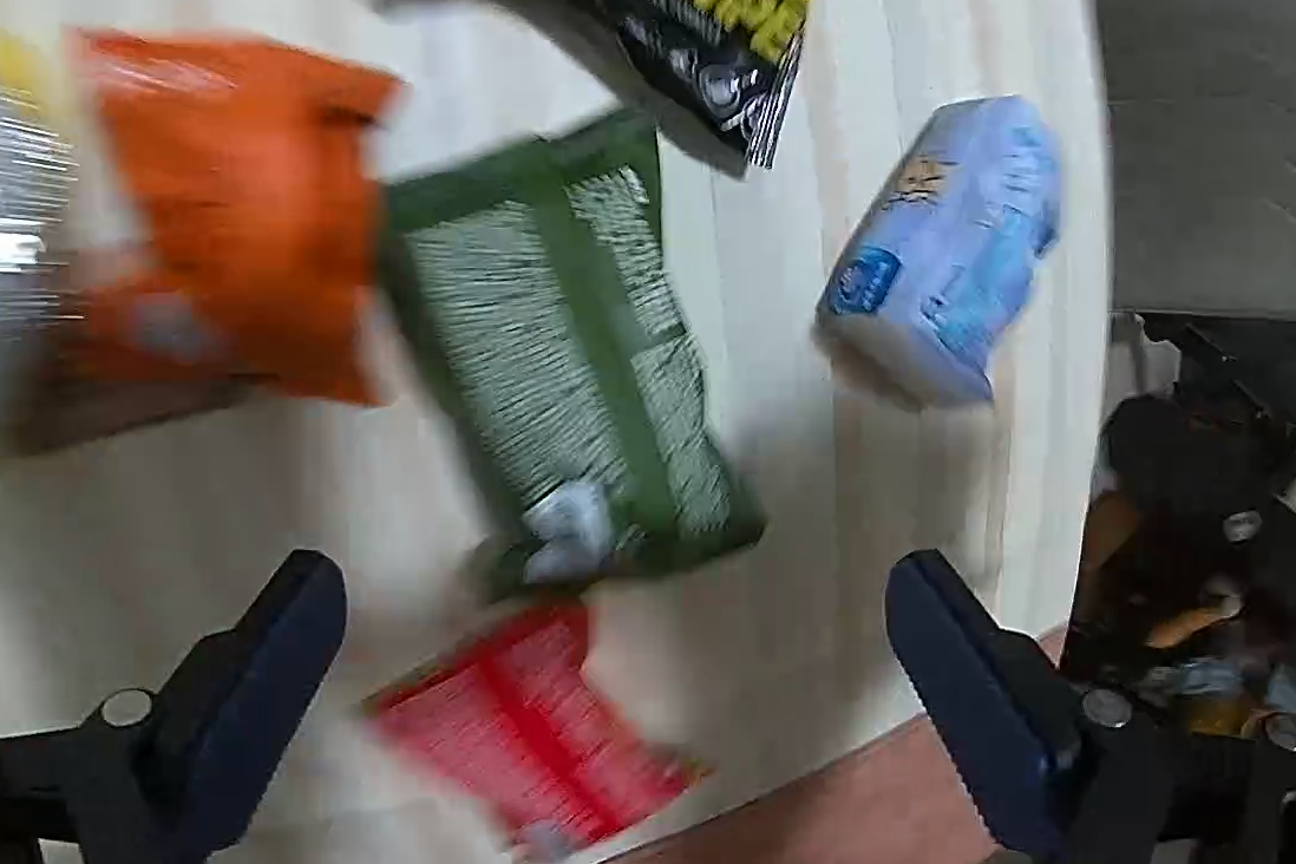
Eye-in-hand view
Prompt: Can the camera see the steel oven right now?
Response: no

Prompt: Locate a green packet and estimate the distance from the camera (inches).
Response: column 573, row 339, 6.5 in

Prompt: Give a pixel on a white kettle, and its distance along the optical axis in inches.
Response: There isn't a white kettle in this view.

Prompt: Tell me the distance from the viewpoint to the orange packet located at column 230, row 209.
Response: around 5.0 in

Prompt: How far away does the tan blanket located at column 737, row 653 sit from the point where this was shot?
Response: I don't see a tan blanket.

Prompt: Locate a red packet with one point.
Response: column 537, row 719

Prompt: What distance is the light blue tissue pack from the camera at?
Response: around 7.9 in

